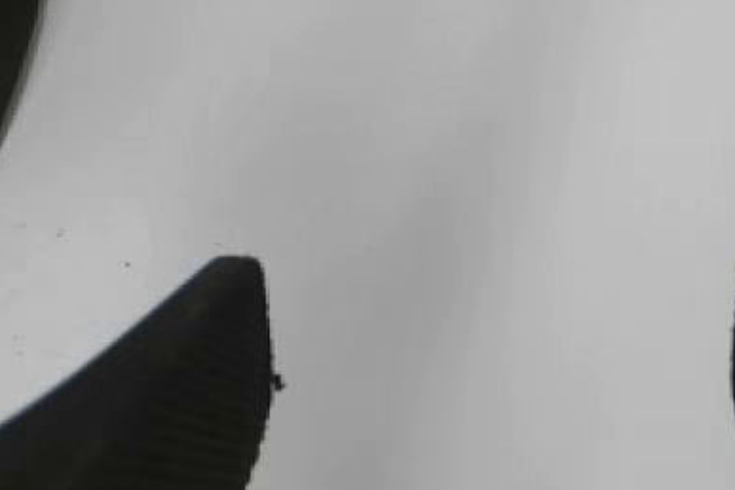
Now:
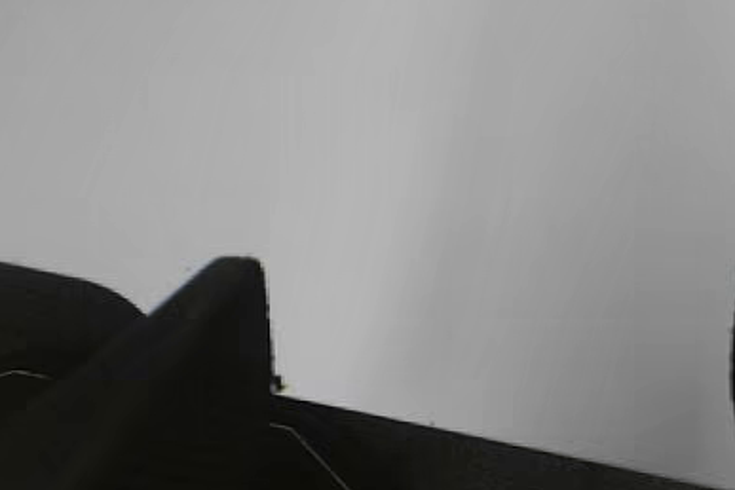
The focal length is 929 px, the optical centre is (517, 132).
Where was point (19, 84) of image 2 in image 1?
out of view
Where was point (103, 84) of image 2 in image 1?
out of view
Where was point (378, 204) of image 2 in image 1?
out of view
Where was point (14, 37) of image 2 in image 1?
out of view
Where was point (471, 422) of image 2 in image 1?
out of view
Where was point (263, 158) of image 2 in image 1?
out of view
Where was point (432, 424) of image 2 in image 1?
out of view
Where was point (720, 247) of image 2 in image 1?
out of view
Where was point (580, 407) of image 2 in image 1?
out of view
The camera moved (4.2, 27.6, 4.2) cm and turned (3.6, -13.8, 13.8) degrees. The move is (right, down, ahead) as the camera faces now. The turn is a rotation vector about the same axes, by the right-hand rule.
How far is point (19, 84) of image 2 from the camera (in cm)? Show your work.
In image 1: out of view, so can't triangulate
Depth ≈ 34.1 cm
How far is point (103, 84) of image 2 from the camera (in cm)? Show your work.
In image 1: out of view, so can't triangulate
Depth ≈ 34.1 cm
